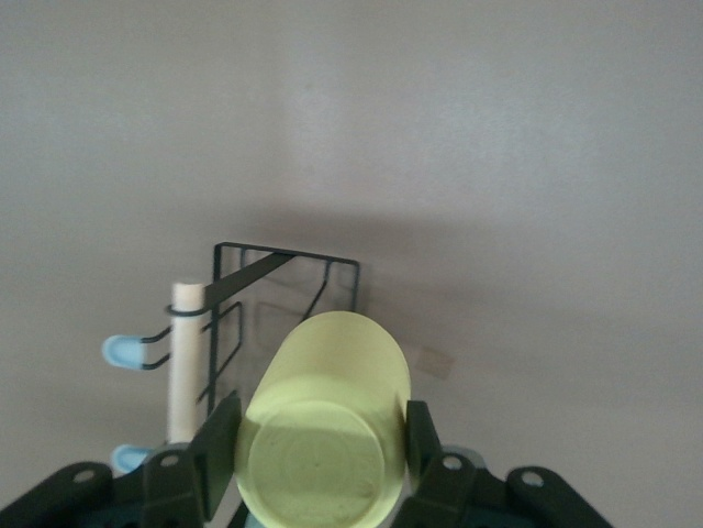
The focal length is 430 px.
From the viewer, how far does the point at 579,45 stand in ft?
1.021

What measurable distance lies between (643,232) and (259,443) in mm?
332

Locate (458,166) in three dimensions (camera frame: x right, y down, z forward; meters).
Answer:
(0.084, -0.080, 0.341)

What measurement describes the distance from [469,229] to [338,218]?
0.110 meters

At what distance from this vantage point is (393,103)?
1.116 feet

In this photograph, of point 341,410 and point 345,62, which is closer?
point 341,410

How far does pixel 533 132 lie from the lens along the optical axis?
0.327m

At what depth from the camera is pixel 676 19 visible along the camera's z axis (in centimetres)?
29.9

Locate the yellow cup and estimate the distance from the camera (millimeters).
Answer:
[335, 370], 142 millimeters

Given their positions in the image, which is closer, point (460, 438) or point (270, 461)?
point (270, 461)

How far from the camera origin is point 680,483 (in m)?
0.360

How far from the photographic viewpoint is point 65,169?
0.399m

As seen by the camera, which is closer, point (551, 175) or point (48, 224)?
point (551, 175)

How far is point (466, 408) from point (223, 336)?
0.235 meters

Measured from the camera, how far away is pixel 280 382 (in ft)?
0.454

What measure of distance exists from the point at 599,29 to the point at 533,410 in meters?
0.307

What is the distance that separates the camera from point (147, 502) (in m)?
0.097

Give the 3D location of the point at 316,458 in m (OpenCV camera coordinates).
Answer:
(-0.011, 0.059, 0.130)
